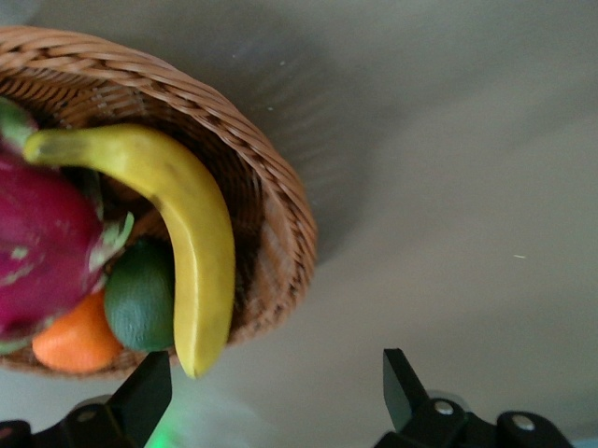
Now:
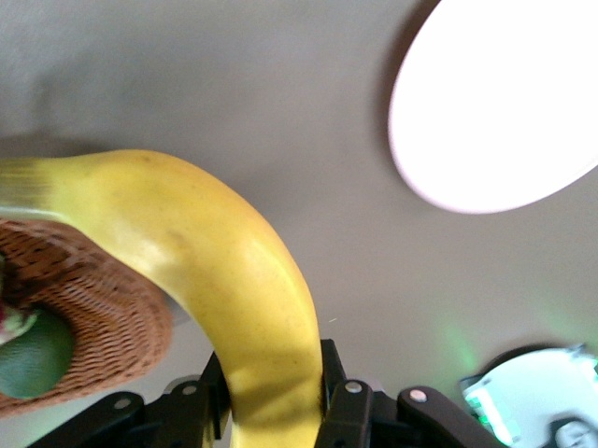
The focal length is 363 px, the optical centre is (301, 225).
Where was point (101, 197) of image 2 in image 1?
moved
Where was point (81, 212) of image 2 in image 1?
moved
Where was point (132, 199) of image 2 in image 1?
moved
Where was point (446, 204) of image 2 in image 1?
out of view
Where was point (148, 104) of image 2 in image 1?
out of view
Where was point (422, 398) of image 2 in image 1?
on the gripper
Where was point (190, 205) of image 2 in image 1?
moved
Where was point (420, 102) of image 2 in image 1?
out of view
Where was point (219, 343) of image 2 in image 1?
moved
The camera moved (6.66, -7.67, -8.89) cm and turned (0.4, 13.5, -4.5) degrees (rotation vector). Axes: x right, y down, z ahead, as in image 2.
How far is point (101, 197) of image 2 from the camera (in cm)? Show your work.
In image 1: it moved, so can't triangulate
Depth by eye ≈ 10.5 cm
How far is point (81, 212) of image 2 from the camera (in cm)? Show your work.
In image 1: it moved, so can't triangulate
Depth by eye ≈ 10.6 cm
